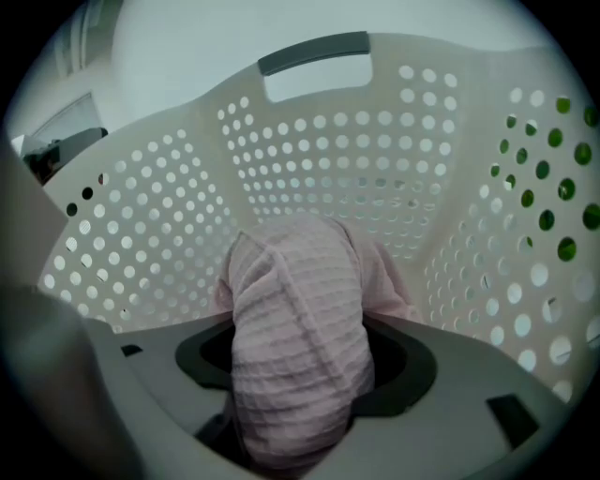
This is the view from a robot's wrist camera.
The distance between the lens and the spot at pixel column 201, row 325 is five centimetres.
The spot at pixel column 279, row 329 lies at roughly five centimetres from the camera.
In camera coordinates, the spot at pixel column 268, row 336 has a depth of five centimetres.
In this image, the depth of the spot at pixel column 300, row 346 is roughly five centimetres.
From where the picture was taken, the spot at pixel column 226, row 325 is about six centimetres away.
